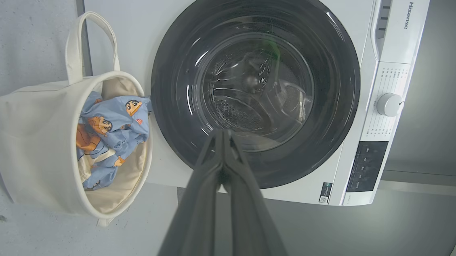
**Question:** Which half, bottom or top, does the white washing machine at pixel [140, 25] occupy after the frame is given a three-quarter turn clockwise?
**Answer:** bottom

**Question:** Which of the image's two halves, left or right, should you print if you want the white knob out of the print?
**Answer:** left

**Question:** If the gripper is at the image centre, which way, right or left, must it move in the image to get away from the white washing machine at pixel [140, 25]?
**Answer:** right

